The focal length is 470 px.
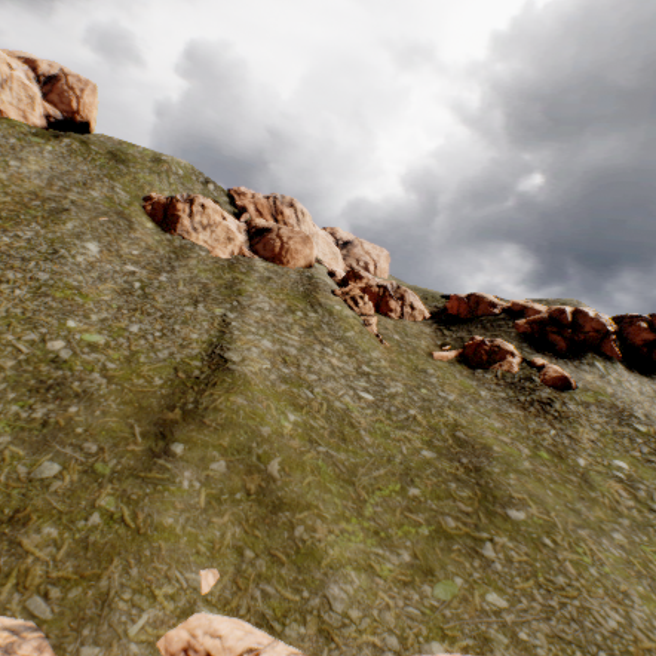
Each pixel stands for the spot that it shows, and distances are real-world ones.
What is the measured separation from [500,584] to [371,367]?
23853 millimetres

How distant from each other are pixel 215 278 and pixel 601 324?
44.8 m

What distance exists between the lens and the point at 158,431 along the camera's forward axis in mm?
29743

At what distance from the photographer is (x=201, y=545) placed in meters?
23.6

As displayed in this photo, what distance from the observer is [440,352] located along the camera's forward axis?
55026 millimetres

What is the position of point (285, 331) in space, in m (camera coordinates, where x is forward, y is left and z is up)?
(46.90, 4.17, -0.16)

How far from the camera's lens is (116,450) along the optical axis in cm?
2769

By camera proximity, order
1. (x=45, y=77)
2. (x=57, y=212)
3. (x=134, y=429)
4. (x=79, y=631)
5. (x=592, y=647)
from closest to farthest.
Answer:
(x=79, y=631) < (x=592, y=647) < (x=134, y=429) < (x=57, y=212) < (x=45, y=77)

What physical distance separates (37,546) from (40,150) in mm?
63339

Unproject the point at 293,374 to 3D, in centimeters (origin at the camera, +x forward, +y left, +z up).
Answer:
(4016, 292, -370)

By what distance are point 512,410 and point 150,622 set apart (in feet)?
115

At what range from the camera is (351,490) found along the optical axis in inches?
1178

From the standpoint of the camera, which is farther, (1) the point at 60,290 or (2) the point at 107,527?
(1) the point at 60,290

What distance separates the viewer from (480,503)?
1224 inches

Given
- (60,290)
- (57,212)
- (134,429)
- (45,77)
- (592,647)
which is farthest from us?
(45,77)

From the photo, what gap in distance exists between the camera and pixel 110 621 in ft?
63.6

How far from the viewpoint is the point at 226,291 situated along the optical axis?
51060mm

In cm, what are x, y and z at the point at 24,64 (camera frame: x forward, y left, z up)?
(7237, 4921, 4278)

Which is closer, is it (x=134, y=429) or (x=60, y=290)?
(x=134, y=429)

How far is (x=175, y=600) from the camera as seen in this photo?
20.9m

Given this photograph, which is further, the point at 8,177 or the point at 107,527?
the point at 8,177

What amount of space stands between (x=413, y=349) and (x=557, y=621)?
32.8 metres

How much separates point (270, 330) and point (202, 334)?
6.90m
